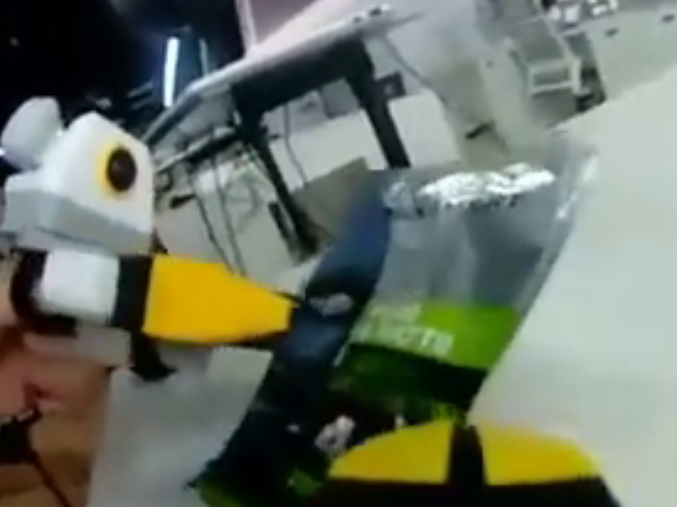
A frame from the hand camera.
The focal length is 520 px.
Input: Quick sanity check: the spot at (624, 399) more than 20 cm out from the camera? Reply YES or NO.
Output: NO
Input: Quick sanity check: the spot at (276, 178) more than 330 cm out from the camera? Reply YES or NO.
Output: NO
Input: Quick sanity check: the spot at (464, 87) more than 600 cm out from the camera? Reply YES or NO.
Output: NO
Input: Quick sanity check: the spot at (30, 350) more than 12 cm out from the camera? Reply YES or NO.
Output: YES
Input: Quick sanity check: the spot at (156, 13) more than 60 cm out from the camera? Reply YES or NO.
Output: YES
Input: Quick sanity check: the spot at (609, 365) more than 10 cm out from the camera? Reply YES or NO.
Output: YES
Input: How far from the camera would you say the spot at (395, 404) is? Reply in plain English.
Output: I'd say 15.5 cm.
